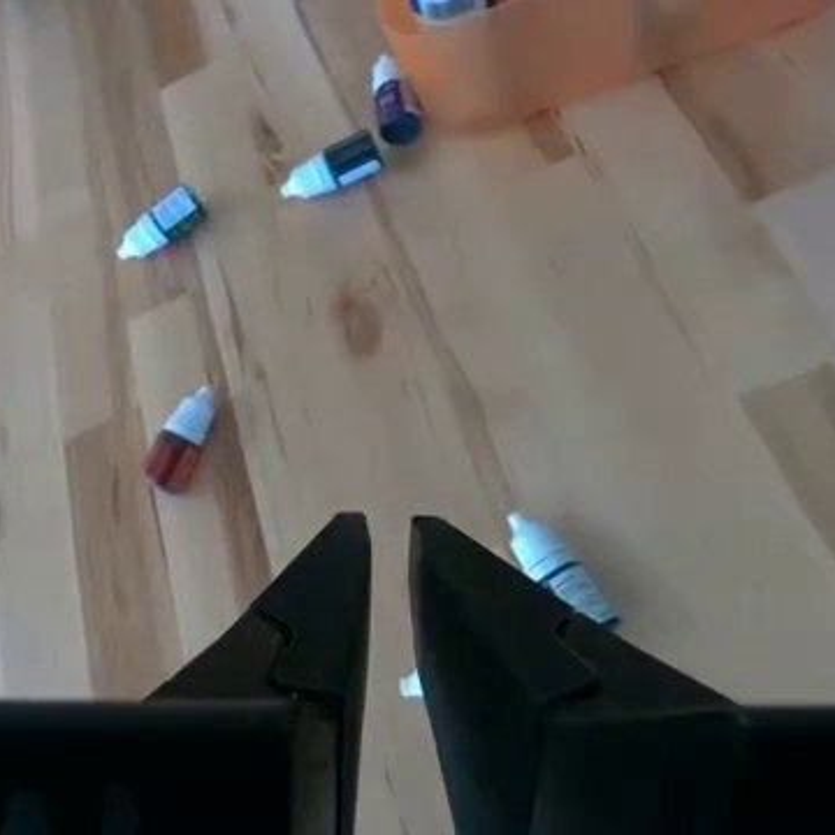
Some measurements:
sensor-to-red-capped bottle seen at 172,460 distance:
31 centimeters
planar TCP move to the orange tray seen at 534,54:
right: 7 centimeters, up: 9 centimeters
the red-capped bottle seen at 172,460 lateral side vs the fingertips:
left
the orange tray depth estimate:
30 centimeters
